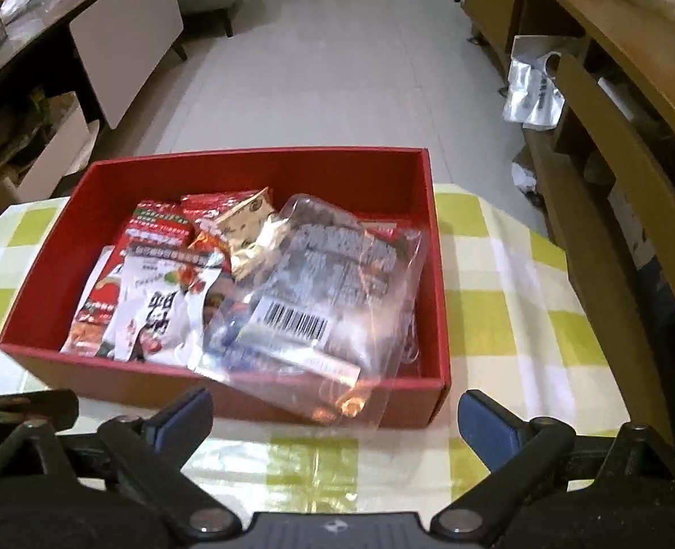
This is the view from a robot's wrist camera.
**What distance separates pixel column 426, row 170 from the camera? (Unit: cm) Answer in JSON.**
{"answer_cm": 28.3}

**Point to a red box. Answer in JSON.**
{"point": [47, 362]}

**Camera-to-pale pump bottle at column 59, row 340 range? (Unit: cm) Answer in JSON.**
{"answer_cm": null}

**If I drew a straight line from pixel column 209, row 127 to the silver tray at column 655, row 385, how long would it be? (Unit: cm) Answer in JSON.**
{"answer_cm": null}

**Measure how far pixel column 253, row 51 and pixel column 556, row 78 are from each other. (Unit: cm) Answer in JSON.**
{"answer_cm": 96.9}

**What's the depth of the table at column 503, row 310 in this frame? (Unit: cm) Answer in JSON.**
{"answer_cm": 29.4}

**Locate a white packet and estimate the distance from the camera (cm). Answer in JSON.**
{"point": [155, 310], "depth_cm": 24.5}

